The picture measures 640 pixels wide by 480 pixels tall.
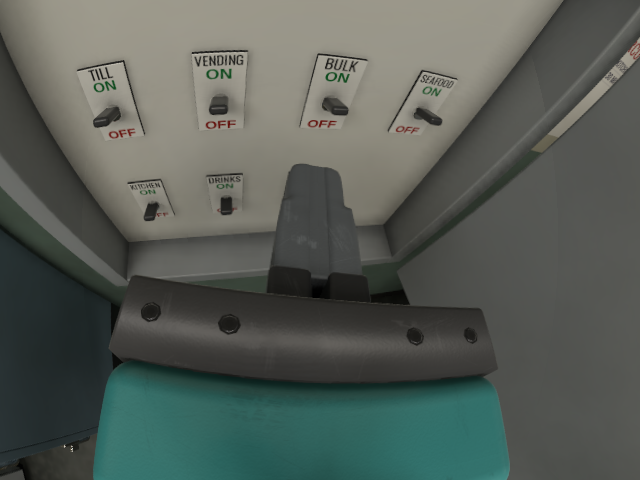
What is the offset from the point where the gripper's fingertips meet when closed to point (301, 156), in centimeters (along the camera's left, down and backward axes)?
(1.4, -6.9, -17.5)

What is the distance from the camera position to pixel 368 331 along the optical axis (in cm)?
6.7

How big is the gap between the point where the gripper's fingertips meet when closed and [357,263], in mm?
51

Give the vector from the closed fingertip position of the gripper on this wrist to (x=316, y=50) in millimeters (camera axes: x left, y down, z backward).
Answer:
(-3, -119, -59)

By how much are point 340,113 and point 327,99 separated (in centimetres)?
2.2

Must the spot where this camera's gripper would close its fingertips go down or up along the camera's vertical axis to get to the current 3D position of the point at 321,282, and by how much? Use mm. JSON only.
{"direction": "down", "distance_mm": 29}

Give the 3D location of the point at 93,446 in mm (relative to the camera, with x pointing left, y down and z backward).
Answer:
(1085, 989, -921)

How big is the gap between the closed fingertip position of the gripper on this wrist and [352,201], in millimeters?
292

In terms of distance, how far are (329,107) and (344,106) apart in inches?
0.46

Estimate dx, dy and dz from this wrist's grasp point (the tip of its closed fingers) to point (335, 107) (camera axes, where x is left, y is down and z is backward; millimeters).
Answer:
(-17, -81, -81)

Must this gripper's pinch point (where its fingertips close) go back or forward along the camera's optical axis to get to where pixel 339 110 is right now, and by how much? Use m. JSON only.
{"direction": "forward", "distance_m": 0.082}

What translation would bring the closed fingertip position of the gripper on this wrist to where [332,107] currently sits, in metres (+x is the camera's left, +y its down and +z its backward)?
(-0.015, -0.082, -0.082)

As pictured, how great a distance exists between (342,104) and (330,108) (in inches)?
0.42

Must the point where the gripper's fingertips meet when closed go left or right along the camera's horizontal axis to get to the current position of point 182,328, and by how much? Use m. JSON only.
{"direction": "left", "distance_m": 0.023}

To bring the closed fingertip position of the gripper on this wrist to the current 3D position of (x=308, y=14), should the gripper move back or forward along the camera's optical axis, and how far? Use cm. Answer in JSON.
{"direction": "forward", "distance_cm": 3.0}

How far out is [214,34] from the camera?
0.160 m

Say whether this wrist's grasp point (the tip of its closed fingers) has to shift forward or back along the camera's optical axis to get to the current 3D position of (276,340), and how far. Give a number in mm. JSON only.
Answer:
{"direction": "back", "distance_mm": 69}

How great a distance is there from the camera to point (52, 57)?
0.410ft

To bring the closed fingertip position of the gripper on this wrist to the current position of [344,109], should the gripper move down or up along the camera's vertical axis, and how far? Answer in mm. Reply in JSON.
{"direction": "up", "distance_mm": 81}

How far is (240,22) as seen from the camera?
156mm
